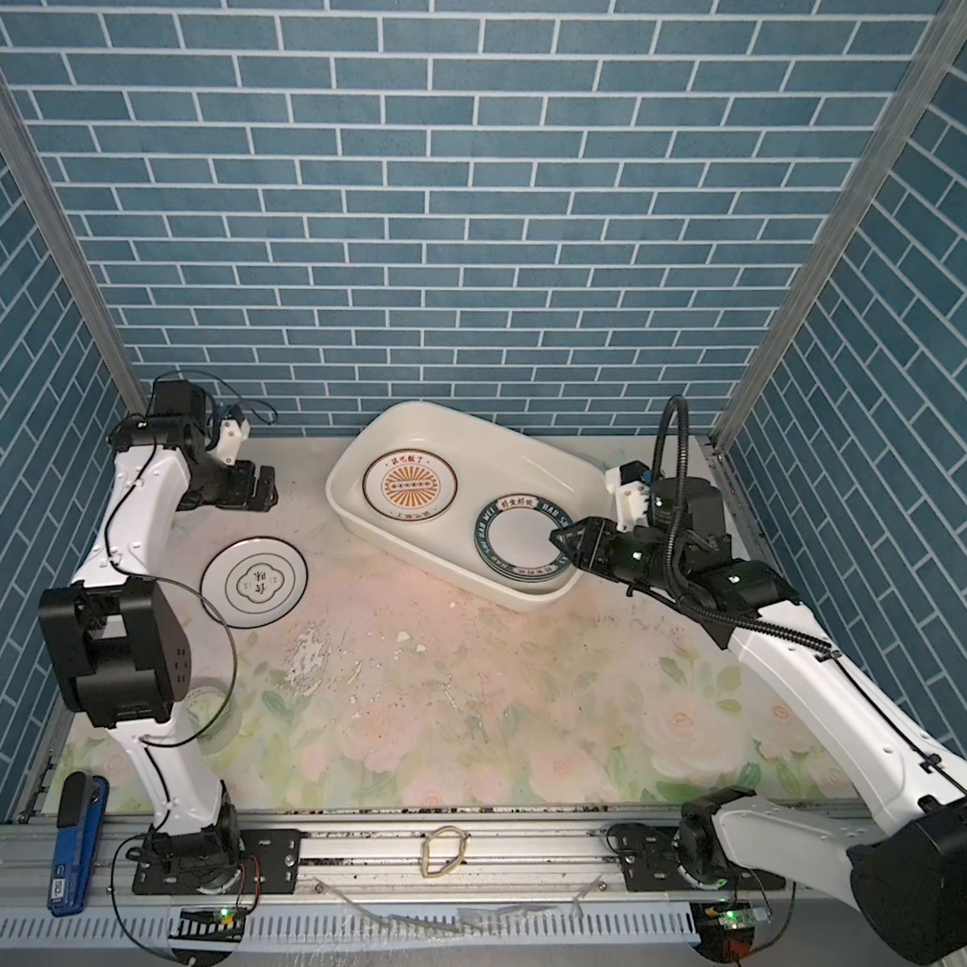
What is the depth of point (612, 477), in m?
0.744
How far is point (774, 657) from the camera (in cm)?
51.2
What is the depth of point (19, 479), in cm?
84.2
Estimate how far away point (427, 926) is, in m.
0.713
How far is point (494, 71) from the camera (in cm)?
76.5
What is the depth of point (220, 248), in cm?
94.7
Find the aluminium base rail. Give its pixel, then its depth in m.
(6, 864), 0.759 m
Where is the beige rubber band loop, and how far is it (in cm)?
(425, 841), 78.3 cm
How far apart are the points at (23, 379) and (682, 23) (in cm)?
99.0
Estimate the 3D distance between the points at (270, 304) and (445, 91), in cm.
43.2
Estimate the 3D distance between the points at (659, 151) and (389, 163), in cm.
38.3
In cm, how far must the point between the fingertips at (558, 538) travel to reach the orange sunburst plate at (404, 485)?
40.9
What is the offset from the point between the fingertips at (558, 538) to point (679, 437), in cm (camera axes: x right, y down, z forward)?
6.4, -11.5, -22.3
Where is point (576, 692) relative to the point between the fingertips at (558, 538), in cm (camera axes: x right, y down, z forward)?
5.1, 24.1, 10.1
